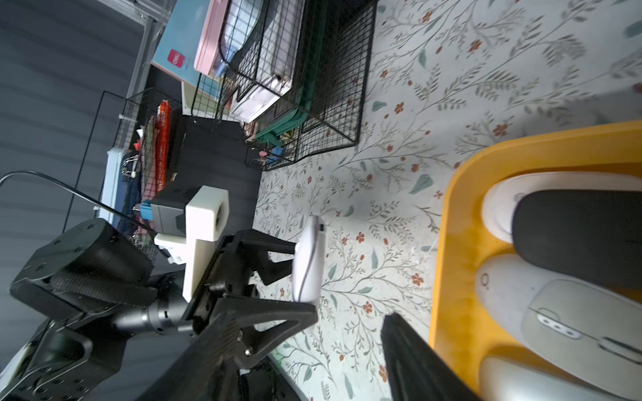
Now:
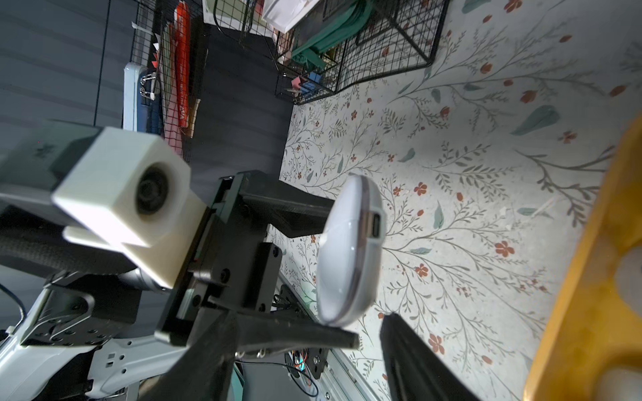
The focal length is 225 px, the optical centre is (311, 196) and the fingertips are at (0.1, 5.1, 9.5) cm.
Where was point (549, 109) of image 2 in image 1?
[427, 176]
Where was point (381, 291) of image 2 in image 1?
[340, 333]
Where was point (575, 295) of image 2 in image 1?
[441, 290]
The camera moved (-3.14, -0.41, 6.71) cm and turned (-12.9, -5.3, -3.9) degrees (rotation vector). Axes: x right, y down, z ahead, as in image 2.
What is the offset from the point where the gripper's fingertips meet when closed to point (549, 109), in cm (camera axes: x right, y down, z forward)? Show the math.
Same point in image 1: (427, 176)
Lens distortion: small
Corrected for the turn = (427, 176) rotated by (12.9, 5.3, 3.9) degrees = (464, 130)
Disparity in x = 464 − 549 = -85 px
Pixels from centre = 464 − 311 = 153 px
Depth = (focal length × move right − pixels from centre × move ahead) / disparity = (225 × (-3.14) − 153 × 6.71) / (-85) = (-706.5 − 1026.63) / (-85) = -1733.13 / (-85) = 20.4 cm
Right of the camera ≈ 21.8 cm
Down from the camera ≈ -7.4 cm
Offset = (right, down, depth) − fingertips = (21.8, -7.4, 20.4) − (0.1, 5.1, 9.5) = (21.7, -12.5, 10.9) cm
Between the fingers? no
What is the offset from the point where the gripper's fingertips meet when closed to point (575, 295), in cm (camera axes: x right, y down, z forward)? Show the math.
Same point in image 1: (441, 290)
Lens distortion: small
Corrected for the turn = (441, 290) rotated by (12.9, 5.3, 3.9) degrees = (455, 247)
Disparity in x = 455 − 575 = -120 px
Pixels from centre = 455 − 311 = 144 px
Depth = (focal length × move right − pixels from centre × move ahead) / disparity = (225 × (-3.14) − 144 × 6.71) / (-120) = (-706.5 − 966.24) / (-120) = -1672.74 / (-120) = 13.9 cm
Right of the camera ≈ 16.4 cm
Down from the camera ≈ 5.7 cm
Offset = (right, down, depth) − fingertips = (16.4, 5.7, 13.9) − (0.1, 5.1, 9.5) = (16.3, 0.6, 4.4) cm
Between the fingers? no
